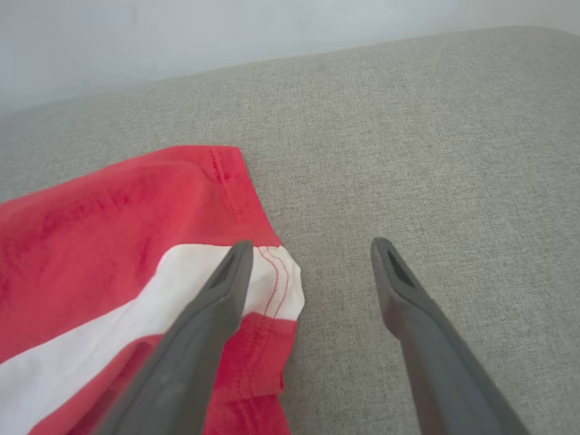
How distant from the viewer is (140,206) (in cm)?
17.7

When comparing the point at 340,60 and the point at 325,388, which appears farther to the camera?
the point at 340,60

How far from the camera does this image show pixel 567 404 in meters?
0.12

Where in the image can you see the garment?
[86, 241]

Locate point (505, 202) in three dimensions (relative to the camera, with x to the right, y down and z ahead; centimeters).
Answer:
(13.5, -1.0, 17.1)

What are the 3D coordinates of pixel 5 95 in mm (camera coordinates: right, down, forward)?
(-431, -186, 487)

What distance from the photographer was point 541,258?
150 millimetres

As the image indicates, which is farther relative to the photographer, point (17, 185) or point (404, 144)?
point (17, 185)

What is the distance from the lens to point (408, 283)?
8.5cm

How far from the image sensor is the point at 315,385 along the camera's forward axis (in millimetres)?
139

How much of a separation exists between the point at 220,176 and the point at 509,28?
1.090 feet

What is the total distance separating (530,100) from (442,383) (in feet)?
0.85

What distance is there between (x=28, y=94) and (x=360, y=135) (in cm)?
53.9

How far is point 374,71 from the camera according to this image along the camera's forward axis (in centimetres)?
26.2

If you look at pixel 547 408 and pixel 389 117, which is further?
pixel 389 117

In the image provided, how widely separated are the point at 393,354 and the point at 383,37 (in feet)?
1.45

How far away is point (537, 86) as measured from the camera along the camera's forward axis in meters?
0.22

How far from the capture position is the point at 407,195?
183mm
